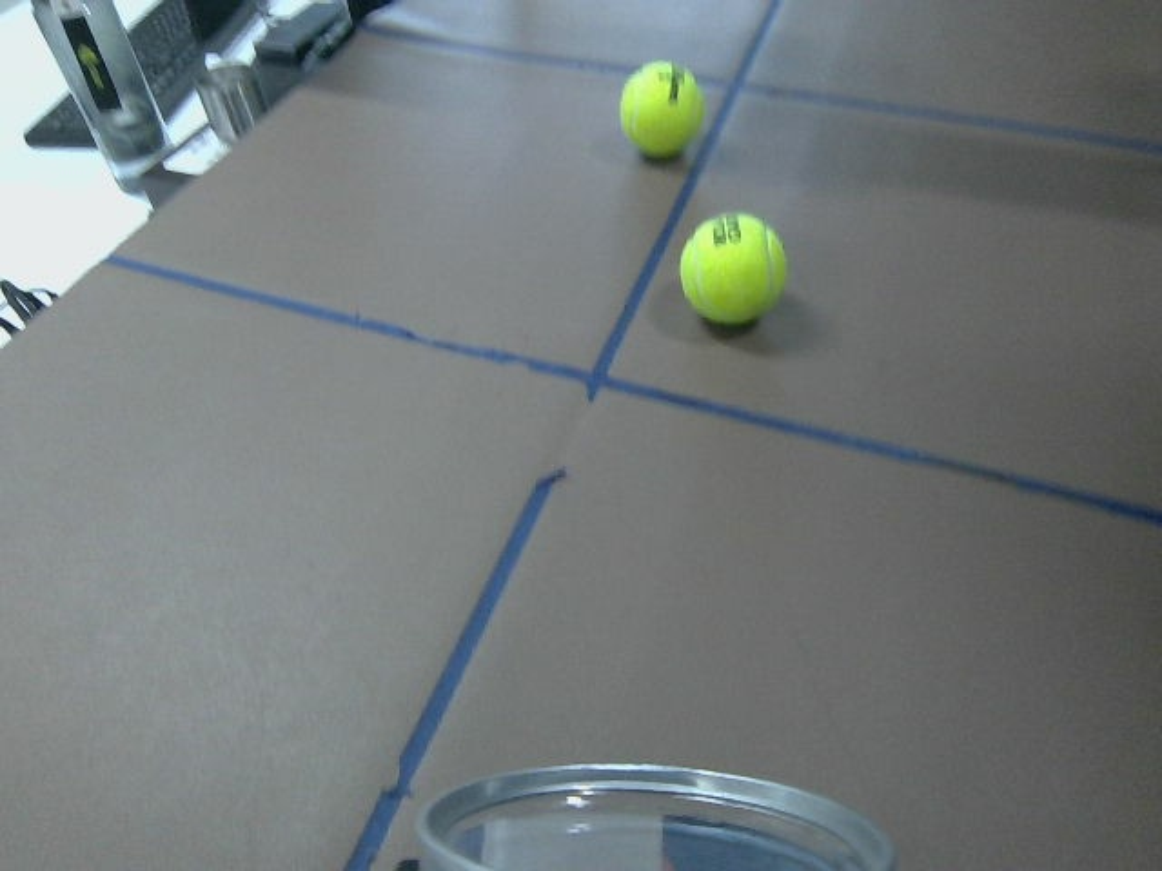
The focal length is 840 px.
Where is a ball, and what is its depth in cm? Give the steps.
Pixel: (659, 95)
Endpoints: (662, 62), (662, 158)
Apparent size = 158 - 62 = 96 px
True size ≈ 7.4 cm
Depth = focal length × true size / apparent size = 840 × 7.4 / 96 = 64.8 cm
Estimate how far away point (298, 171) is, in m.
0.719
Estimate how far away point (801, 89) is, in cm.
78.9
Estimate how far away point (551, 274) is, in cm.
61.4
